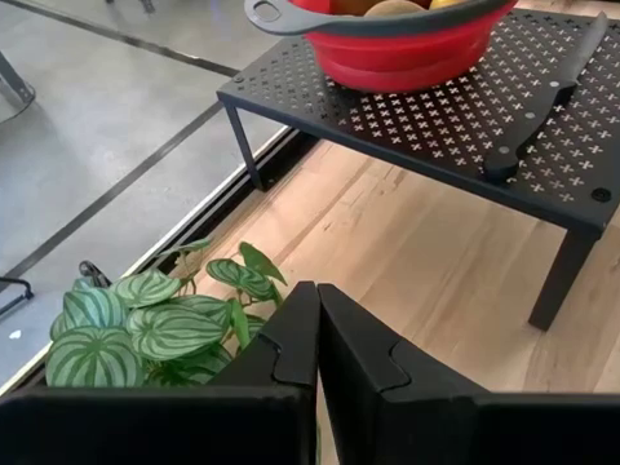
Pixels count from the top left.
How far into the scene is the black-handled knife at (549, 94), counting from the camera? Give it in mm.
It's roughly 300 mm from the lens.
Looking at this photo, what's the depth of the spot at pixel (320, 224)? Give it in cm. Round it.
I'd estimate 45 cm.
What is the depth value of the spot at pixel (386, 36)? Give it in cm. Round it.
About 27 cm.
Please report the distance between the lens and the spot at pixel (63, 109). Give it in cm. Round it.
It's about 245 cm away.
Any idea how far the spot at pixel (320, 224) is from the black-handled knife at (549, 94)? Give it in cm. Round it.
23 cm or so.
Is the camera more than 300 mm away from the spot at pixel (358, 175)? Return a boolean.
true
